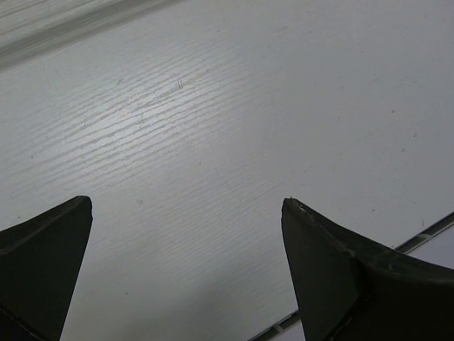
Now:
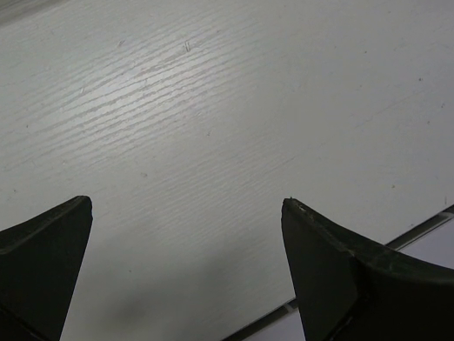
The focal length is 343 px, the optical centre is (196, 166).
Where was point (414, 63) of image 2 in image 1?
[387, 96]
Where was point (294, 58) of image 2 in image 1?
[277, 93]
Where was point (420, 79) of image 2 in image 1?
[393, 111]
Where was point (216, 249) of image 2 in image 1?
[209, 271]
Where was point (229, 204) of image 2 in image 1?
[220, 229]
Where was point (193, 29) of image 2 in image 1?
[185, 68]
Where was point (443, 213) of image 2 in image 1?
[422, 235]
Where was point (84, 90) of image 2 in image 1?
[85, 123]
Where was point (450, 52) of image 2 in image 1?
[418, 87]
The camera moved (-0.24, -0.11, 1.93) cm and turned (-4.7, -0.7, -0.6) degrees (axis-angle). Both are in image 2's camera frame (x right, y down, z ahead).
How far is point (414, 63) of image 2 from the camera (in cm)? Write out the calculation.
Same point in image 1: (387, 96)
Lens distortion: small
Without the rotation = (387, 96) rotated by (4.7, 0.7, 0.6) degrees = (397, 68)
Parallax in x = 397 − 414 = -17 px
Pixels from centre = 397 − 196 = 201 px
Depth = (focal length × move right − pixels from centre × move ahead) ÷ parallax = (343 × (-0.24) − 201 × 1.93) ÷ (-17) = (-82.32 − 387.93) ÷ (-17) = -470.25 ÷ (-17) = 27.7 cm
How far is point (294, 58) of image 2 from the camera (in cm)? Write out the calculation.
Same point in image 1: (277, 93)
Lens distortion: small
Without the rotation = (277, 93) rotated by (4.7, 0.7, 0.6) degrees = (284, 64)
Parallax in x = 284 − 294 = -10 px
Pixels from centre = 284 − 196 = 88 px
Depth = (focal length × move right − pixels from centre × move ahead) ÷ parallax = (343 × (-0.24) − 88 × 1.93) ÷ (-10) = (-82.32 − 169.84) ÷ (-10) = -252.16 ÷ (-10) = 25.2 cm
